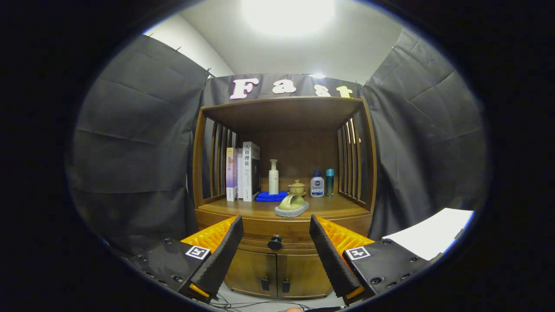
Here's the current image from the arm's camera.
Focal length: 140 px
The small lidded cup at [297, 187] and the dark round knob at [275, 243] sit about 329 millimetres from each other.
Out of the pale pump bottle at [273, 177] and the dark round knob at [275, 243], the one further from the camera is the pale pump bottle.
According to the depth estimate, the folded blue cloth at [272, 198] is 551 millimetres from the camera.
